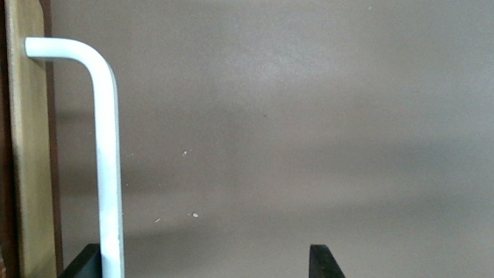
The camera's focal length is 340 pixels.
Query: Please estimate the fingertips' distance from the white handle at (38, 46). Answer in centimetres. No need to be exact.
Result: About 12 centimetres
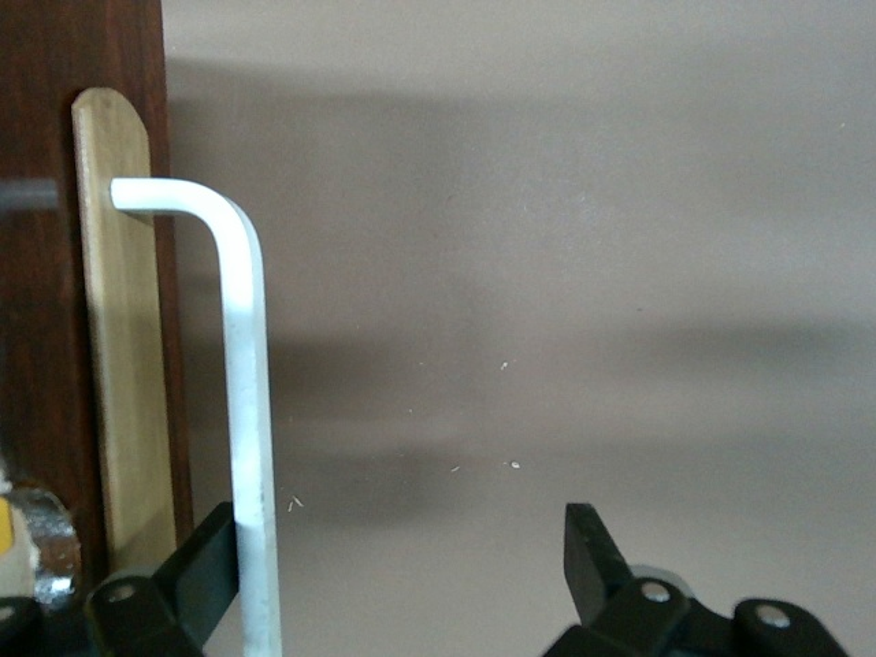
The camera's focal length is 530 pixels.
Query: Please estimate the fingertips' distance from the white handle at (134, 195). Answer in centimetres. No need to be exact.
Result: About 12 centimetres
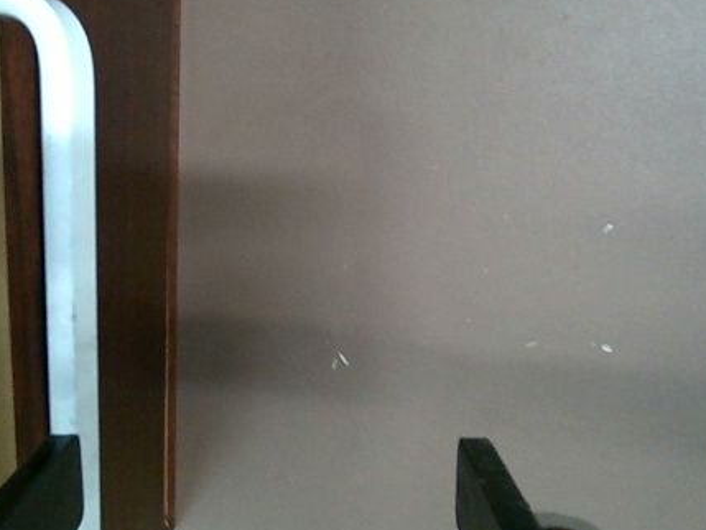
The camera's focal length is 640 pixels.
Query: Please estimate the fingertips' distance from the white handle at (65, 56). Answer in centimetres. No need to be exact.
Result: About 11 centimetres
